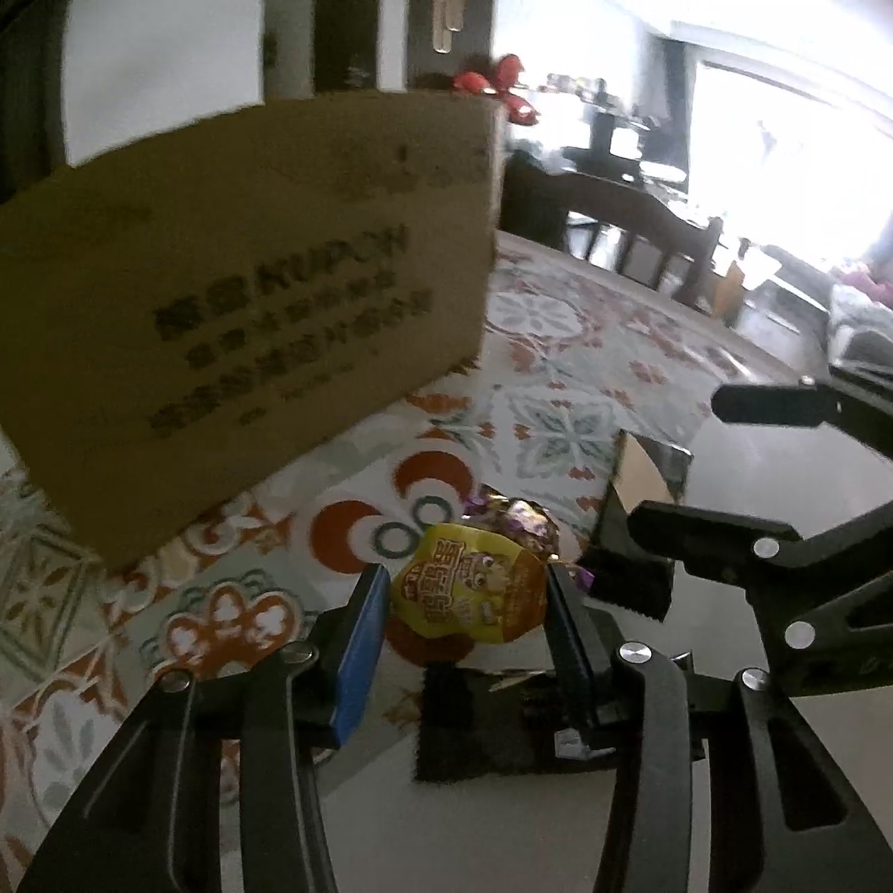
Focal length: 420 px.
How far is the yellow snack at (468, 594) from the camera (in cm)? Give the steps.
True size: about 3.0 cm
Edges: (465, 634), (475, 528)
Apparent size = sqrt((475 - 465)^2 + (634 - 528)^2) = 106 px
Distance from the camera = focal length * true size / apparent size = 420 * 3.0 / 106 = 11.9 cm
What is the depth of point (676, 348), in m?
0.279
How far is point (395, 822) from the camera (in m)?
0.091
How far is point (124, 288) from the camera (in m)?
0.084
